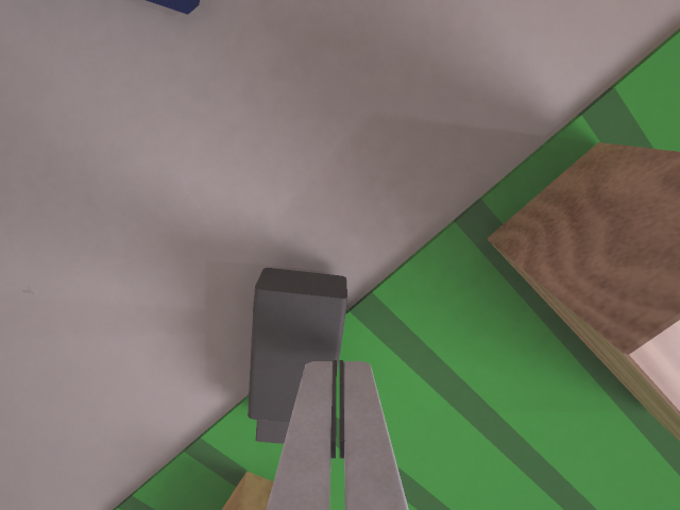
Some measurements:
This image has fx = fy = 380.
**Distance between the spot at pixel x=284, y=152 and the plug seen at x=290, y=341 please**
Around 4.5 cm, point to point.

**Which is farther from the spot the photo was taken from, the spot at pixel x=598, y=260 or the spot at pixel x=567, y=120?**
Probably the spot at pixel x=567, y=120.

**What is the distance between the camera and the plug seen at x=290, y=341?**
Estimated at 9.0 cm.

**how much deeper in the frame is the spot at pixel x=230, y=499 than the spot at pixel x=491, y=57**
4.2 cm more distance.

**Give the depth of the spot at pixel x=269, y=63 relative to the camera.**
About 8.3 cm.

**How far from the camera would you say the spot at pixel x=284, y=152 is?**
Somewhere near 9.0 cm.

